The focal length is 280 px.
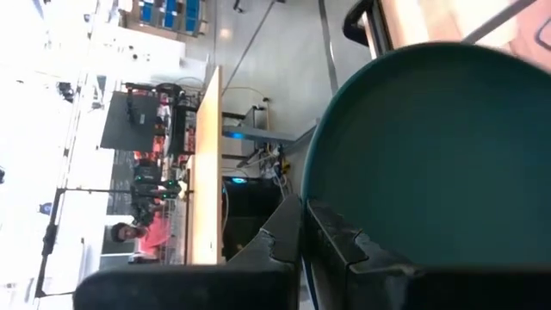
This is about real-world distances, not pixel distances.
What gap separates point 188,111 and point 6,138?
2.59 metres

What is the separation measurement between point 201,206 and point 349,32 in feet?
5.35

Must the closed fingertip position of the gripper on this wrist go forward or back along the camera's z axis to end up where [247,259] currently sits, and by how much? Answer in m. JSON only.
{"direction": "back", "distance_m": 0.051}

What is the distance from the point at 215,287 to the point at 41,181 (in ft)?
15.00

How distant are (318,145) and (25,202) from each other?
14.724ft

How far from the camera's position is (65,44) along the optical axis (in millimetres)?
4101

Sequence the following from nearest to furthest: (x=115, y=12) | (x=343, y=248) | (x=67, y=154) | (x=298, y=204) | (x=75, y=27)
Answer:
(x=343, y=248) → (x=298, y=204) → (x=67, y=154) → (x=75, y=27) → (x=115, y=12)

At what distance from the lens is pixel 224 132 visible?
6.665ft

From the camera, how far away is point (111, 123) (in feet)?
8.00

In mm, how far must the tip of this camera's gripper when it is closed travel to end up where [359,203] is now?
38

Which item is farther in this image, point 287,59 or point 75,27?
point 75,27

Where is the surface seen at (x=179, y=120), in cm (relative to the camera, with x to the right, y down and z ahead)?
(-94.8, -35.3, 268.4)

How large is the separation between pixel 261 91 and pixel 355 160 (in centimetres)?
312.0

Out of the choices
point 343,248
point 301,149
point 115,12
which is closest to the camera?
point 343,248

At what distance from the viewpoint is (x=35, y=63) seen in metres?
3.81

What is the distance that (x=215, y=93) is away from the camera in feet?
5.93

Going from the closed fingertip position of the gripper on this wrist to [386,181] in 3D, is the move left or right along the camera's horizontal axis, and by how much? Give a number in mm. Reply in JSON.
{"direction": "right", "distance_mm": 44}

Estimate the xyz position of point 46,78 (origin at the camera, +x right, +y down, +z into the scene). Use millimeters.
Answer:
(-3286, -1117, 3909)

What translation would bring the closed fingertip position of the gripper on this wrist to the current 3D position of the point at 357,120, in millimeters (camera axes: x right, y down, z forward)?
(31, -38, 33)

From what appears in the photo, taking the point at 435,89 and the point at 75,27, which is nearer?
the point at 435,89

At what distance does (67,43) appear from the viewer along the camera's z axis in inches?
162.59

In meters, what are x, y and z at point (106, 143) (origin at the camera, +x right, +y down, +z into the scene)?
(-1.486, -0.123, 2.398)

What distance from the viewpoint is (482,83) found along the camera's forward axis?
159mm

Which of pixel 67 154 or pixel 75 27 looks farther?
pixel 75 27

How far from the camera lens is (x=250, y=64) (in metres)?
3.52

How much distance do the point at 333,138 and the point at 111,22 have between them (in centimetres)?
591.4

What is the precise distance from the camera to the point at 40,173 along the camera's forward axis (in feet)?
11.51
